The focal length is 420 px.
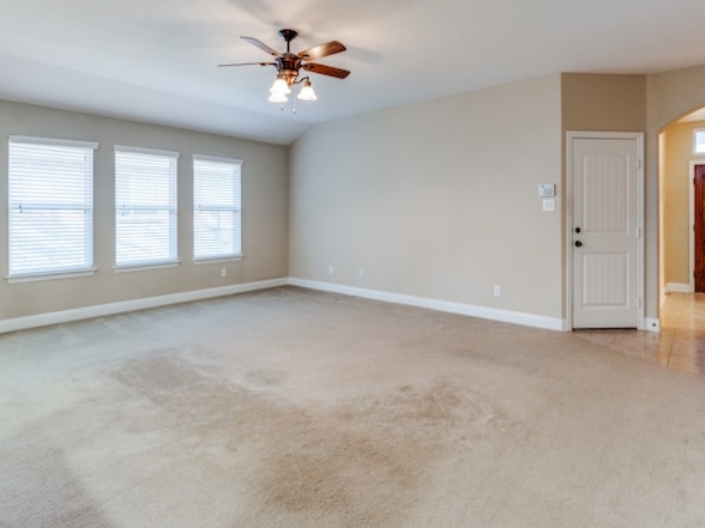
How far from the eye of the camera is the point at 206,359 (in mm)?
3857

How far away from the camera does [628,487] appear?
2120mm

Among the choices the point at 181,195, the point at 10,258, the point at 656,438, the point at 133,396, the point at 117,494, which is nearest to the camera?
the point at 117,494

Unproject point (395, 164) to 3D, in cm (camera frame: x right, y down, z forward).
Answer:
(62, -147, 608)

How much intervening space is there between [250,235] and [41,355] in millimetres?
3728

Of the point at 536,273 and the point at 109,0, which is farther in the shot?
the point at 536,273

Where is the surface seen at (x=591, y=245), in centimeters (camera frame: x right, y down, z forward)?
(268, -22, 481)

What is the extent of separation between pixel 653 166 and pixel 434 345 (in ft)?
10.2

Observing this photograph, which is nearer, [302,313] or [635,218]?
[635,218]

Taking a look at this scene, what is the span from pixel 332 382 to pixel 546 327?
9.25 ft

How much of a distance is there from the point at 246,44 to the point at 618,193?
13.9ft

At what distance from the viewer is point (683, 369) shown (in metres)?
3.66

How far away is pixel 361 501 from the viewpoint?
6.54 ft

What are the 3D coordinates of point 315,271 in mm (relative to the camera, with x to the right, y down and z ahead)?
(-675, 110, 7428)

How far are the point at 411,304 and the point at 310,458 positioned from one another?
3.93 metres

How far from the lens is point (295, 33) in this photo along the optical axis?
3319mm

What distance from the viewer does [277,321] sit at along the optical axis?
521cm

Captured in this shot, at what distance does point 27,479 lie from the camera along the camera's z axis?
2.11m

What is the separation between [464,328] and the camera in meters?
4.87

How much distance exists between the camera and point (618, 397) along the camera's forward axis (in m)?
3.12

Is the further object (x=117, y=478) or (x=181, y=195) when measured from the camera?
(x=181, y=195)

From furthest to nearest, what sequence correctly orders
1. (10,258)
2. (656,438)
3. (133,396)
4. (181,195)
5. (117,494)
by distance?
(181,195) → (10,258) → (133,396) → (656,438) → (117,494)

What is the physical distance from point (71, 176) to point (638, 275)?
6753 mm
